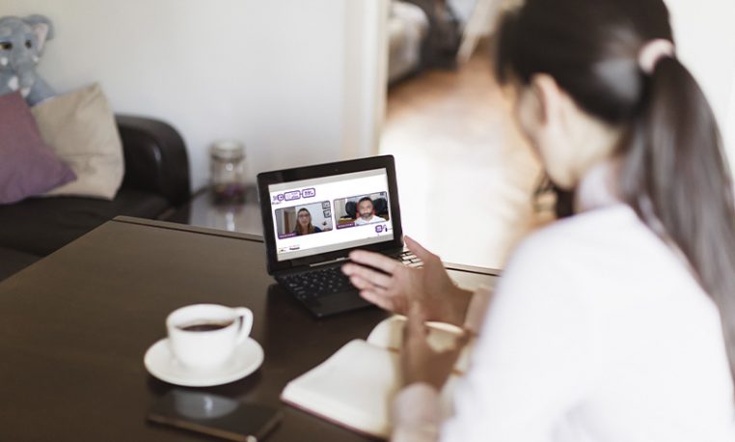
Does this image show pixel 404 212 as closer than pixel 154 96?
No

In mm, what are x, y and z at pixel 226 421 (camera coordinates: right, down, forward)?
(-165, 233, 938)

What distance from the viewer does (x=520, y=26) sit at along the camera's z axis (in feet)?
2.82

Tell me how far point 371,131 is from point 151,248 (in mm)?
1430

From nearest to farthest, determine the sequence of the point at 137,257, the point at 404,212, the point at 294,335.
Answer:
1. the point at 294,335
2. the point at 137,257
3. the point at 404,212

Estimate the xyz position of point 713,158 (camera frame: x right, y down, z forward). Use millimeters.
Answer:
(359, -65, 836)

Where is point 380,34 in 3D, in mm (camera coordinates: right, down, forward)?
(44, -624, 2693)

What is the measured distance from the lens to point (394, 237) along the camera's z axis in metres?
1.42

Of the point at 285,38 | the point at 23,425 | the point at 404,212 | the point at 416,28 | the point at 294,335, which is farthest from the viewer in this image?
the point at 416,28

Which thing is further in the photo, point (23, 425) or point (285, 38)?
point (285, 38)

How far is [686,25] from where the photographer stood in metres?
2.33

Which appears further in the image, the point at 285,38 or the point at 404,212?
the point at 404,212

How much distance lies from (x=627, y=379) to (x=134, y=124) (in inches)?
88.6

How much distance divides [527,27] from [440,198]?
2785 millimetres

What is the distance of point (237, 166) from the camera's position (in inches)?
109

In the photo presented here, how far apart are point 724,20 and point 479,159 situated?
200 centimetres

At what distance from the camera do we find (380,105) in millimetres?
2805

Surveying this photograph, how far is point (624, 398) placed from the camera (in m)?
0.84

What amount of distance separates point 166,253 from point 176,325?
0.39 m

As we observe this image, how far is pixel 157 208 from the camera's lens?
8.63 feet

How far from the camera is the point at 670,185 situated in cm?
83

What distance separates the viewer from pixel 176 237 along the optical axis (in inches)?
58.7

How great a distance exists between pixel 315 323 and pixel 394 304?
13cm
